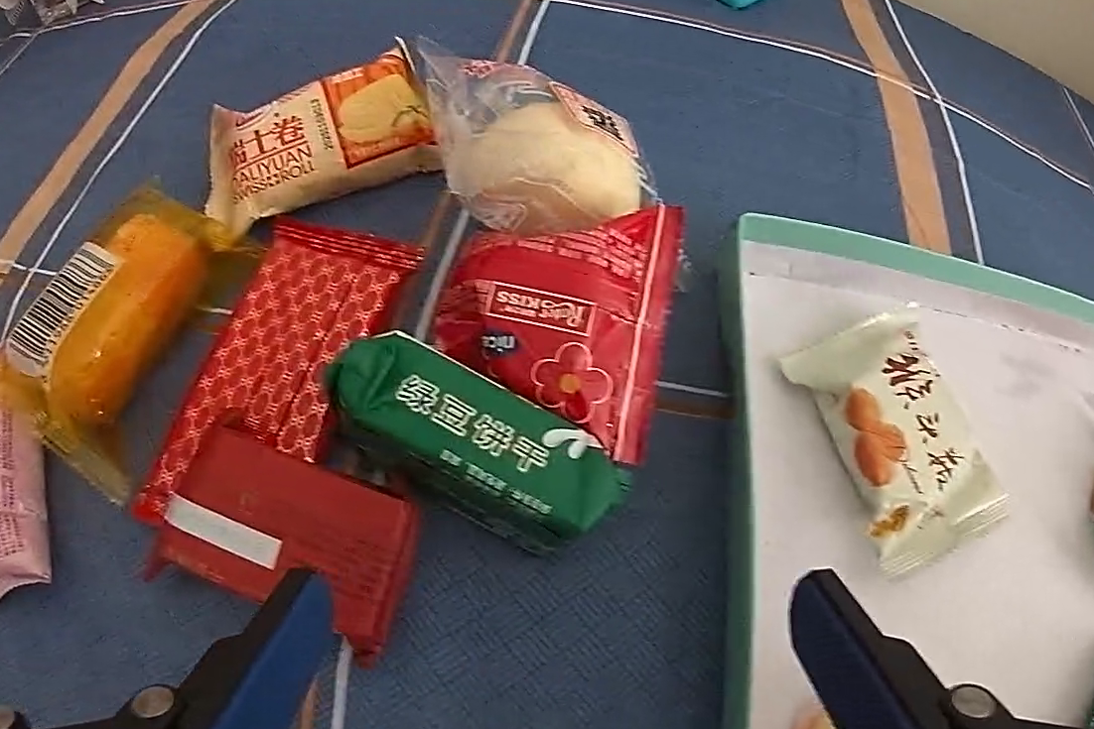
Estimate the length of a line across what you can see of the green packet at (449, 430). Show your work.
Real span ≈ 7.6 cm
Edge pixels: (331, 364), (603, 517)
Span in pixels = √((603 − 331)² + (517 − 364)²) = 312 px
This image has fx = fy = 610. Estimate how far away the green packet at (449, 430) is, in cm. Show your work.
Depth = focal length × real span / span in pixels = 610 × 7.6 / 312 = 14.9 cm
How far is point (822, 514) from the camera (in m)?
0.18
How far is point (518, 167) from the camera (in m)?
0.16
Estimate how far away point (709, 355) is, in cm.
20.3
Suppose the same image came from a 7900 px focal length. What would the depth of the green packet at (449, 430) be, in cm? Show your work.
Depth = focal length × real span / span in pixels = 7900 × 7.6 / 312 = 192.4 cm
